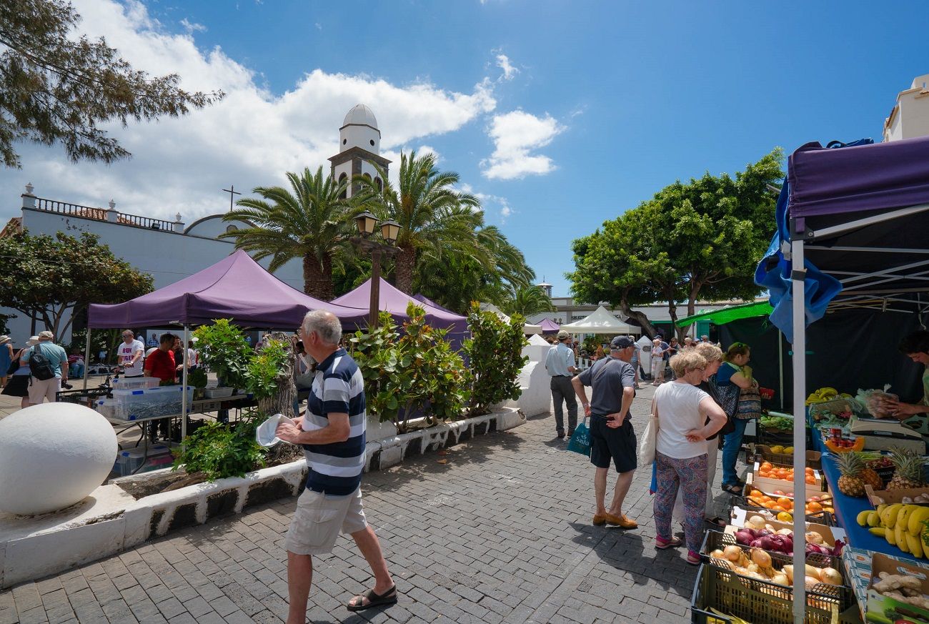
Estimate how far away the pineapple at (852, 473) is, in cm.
334.8
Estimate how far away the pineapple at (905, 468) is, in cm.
311.1
